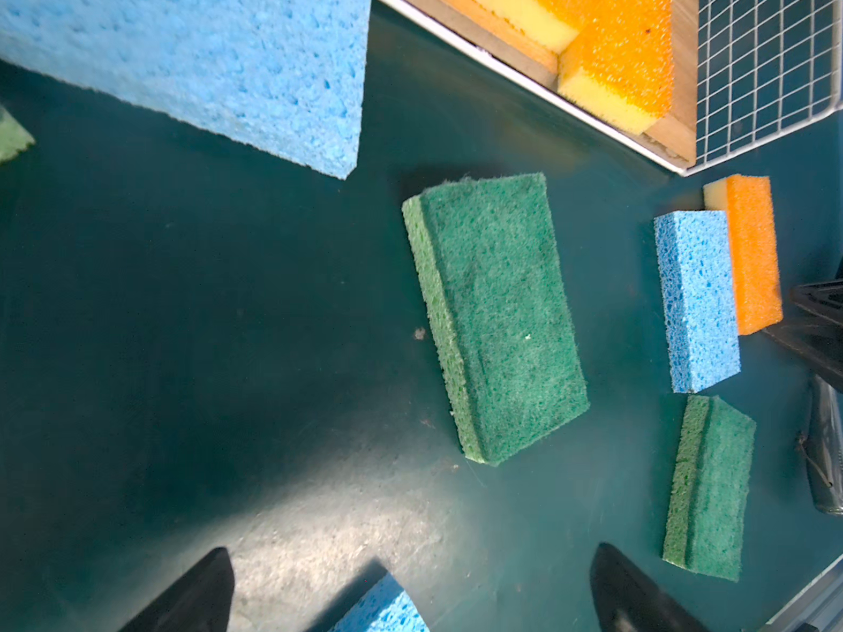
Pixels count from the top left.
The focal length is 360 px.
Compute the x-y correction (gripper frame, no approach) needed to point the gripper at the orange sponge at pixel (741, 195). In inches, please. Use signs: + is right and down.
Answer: (9.9, -2.3)
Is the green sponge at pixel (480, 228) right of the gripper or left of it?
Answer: right
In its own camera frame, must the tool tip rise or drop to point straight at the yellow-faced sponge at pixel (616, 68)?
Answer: up
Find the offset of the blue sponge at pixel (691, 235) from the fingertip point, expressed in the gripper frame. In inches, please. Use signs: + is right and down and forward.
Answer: (7.6, -1.5, 7.5)
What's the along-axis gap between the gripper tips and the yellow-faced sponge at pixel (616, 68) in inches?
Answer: 6.1
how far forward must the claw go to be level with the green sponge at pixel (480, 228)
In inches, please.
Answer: 3.7
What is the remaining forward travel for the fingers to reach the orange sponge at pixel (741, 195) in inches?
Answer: 9.1
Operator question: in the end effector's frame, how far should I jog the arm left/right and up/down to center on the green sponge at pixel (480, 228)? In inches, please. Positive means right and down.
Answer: (1.1, -2.3)
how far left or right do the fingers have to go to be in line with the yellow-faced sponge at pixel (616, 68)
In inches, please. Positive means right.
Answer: 4.0
